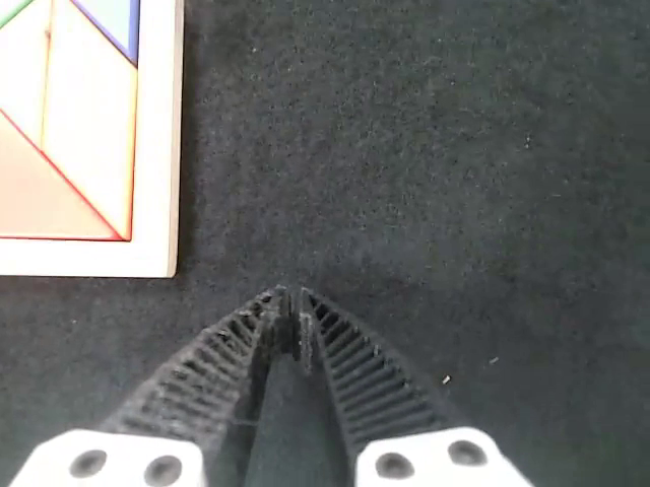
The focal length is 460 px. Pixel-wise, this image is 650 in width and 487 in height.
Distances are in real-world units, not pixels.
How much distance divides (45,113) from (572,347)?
0.16 m

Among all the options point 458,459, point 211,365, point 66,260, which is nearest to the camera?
point 458,459

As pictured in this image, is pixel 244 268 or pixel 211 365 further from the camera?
pixel 244 268

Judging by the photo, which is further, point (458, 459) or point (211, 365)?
point (211, 365)

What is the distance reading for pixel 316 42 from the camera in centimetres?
13.9

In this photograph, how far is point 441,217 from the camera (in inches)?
5.30

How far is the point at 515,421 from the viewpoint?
0.13 m

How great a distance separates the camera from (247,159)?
0.14m

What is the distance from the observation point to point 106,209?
0.424 ft

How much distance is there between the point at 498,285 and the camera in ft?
0.44

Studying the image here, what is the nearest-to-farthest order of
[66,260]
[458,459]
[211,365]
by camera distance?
[458,459], [211,365], [66,260]

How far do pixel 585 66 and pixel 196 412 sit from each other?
0.14 metres

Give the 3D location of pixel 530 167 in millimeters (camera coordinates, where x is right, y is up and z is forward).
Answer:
(62, 20, 137)

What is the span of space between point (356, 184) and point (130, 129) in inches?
2.62

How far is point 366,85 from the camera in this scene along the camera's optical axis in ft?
0.45

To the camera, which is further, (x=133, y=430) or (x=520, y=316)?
(x=520, y=316)

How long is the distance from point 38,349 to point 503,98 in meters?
0.15

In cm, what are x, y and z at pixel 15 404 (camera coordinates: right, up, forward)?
(-8.3, -4.6, 12.7)

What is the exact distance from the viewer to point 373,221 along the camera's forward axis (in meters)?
0.13

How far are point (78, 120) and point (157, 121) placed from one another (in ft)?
0.07

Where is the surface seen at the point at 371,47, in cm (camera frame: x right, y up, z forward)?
(1.6, 5.7, 13.9)

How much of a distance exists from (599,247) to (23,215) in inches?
6.47

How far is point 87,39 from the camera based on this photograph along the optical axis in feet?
0.44
